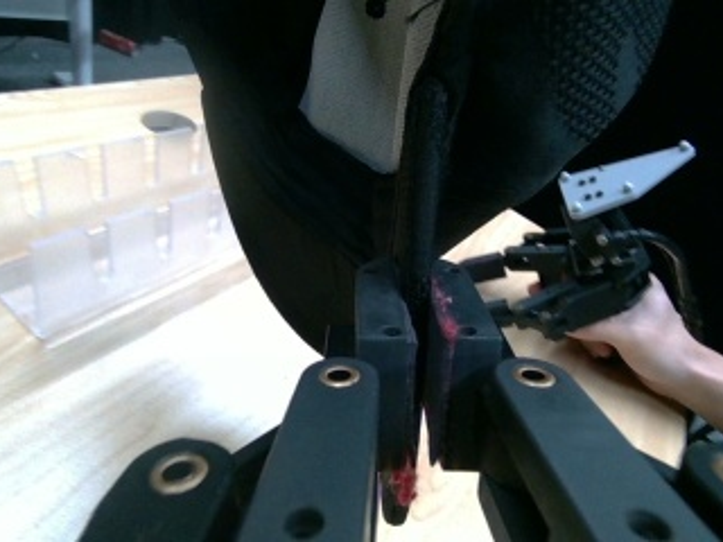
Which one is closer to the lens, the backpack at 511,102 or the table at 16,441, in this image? The backpack.
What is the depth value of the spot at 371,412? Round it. 0.06 m.
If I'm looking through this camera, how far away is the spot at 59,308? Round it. 0.25 m.
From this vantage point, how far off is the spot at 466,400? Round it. 0.08 m.
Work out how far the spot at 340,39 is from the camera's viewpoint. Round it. 0.10 m.
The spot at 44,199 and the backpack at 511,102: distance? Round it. 0.29 m.
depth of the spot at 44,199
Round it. 0.28 m.
